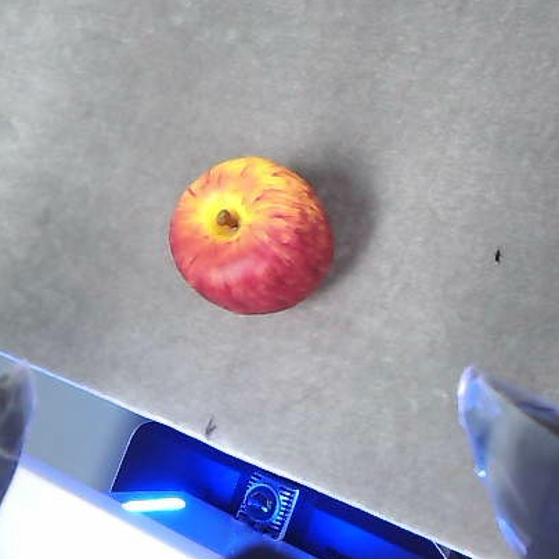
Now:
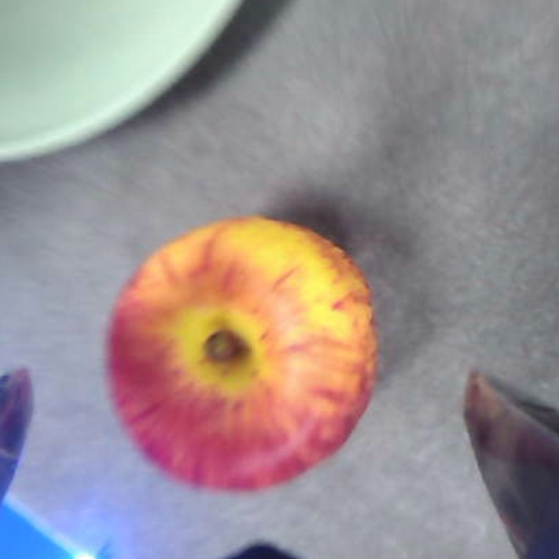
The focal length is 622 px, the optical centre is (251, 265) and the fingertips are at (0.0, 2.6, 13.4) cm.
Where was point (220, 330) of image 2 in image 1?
[222, 210]
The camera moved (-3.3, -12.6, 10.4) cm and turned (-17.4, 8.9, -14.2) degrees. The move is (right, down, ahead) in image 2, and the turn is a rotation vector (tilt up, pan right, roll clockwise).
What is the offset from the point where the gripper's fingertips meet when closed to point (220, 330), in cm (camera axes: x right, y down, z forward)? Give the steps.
Match in image 1: (222, 210)
Lens distortion: small
With the camera's turn undone = (222, 210) rotated by (17.4, -8.9, 14.2) degrees = (159, -12)
Disparity in y = -12 - 330 = -342 px
Pixels from centre = -12 - 265 = -277 px
Depth = (focal length * move down - pixels from centre * move ahead) / disparity = (622 * (-12.6) - (-277) * 10.4) / (-342) = (-7837.2 - (-2880.8)) / (-342) = -4956.4 / (-342) = 14.5 cm
Right of the camera = (x - centre x) * depth / focal length = (220 - 251) * 14.5 / 622 = -0.7 cm
Down from the camera = (y - centre y) * depth / focal length = (330 - 265) * 14.5 / 622 = 1.5 cm
From the fingertips = (right, down, depth) - fingertips = (-0.7, 1.5, 14.5) - (0.0, 2.6, 13.4) = (-0.7, -1.1, 1.1) cm
Is that point where the fingertips would close? maybe
